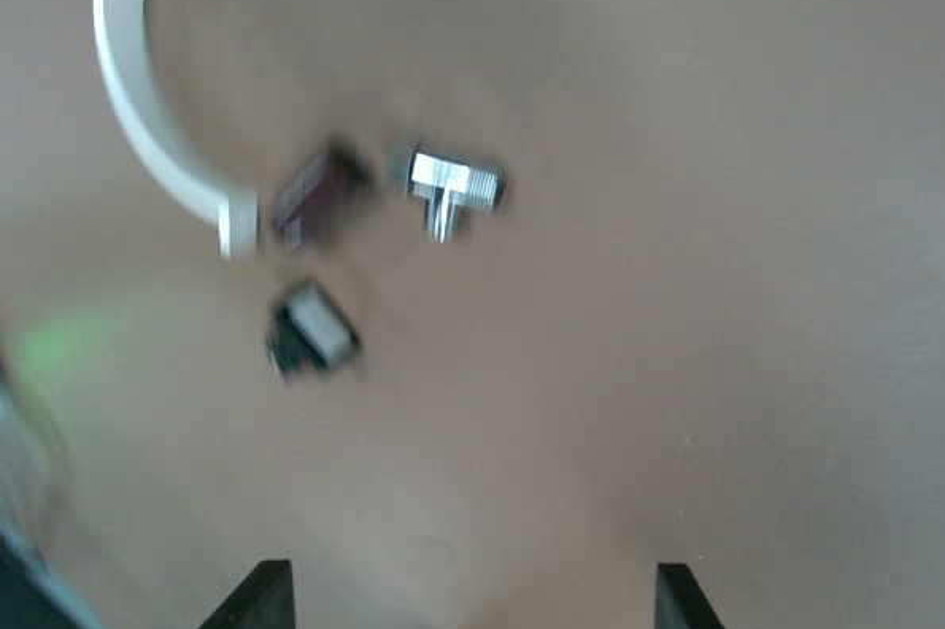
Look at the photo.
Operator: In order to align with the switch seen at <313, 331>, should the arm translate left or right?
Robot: Left.
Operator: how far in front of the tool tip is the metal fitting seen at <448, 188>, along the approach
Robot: 15.2 cm.
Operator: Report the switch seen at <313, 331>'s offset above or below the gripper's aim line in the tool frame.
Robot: 6.4 cm up.
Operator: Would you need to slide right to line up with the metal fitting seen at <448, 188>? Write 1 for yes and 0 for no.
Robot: 0
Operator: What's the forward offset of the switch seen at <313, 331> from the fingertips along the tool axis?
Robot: 20.1 cm.
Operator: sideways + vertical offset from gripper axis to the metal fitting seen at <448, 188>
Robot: 2.2 cm left, then 13.6 cm up.
